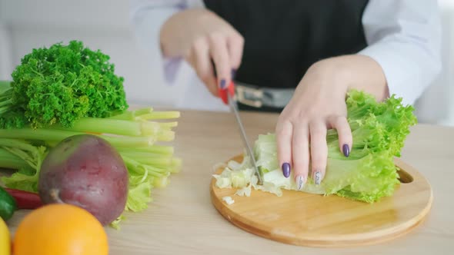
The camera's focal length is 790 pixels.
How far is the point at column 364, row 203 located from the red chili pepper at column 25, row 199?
I'd say 352 mm.
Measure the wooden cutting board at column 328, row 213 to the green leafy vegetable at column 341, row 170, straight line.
I'd say 51 mm.
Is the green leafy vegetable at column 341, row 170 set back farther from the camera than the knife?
No.
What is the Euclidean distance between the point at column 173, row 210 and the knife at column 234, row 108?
Looks like 221 mm.
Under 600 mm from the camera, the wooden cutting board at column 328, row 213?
No.
